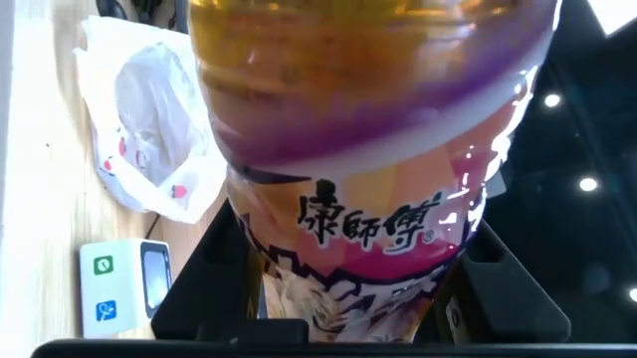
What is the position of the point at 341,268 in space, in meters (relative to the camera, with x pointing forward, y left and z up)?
(0.069, -0.005, -0.019)

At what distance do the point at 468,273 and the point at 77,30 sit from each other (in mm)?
562

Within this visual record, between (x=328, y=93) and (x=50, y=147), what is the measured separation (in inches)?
15.41

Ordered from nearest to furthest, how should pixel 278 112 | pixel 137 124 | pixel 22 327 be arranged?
pixel 278 112, pixel 22 327, pixel 137 124

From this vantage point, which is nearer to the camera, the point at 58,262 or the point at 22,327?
the point at 22,327

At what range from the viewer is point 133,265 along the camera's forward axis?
1.152 feet

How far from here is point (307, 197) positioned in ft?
0.201

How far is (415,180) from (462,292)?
0.120 ft

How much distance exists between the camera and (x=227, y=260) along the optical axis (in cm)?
8.4

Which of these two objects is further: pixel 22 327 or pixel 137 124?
pixel 137 124

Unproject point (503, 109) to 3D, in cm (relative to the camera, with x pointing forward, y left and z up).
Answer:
(5.8, -3.3, 1.2)

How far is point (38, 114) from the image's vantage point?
1.050ft

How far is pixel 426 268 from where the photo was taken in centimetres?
7.3

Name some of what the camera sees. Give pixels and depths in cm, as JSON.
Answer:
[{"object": "bottle", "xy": [368, 129], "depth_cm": 5.4}]

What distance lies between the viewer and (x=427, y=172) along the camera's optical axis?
0.195 feet

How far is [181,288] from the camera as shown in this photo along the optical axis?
0.074 meters

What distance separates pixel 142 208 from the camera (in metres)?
0.502

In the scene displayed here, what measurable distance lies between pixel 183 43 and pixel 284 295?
0.571 meters
